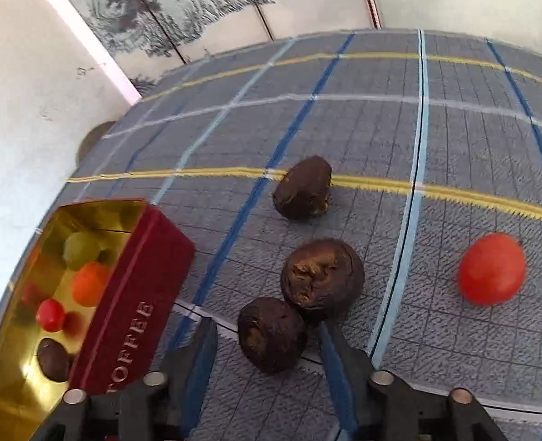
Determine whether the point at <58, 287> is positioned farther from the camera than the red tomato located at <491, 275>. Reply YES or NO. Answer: YES
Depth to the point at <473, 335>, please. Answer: Roughly 93 mm.
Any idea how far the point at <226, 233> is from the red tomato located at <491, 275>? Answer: That's roughly 152 mm.
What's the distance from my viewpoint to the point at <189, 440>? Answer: Approximately 106 mm.
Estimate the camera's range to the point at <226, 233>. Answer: 181 mm from the camera.
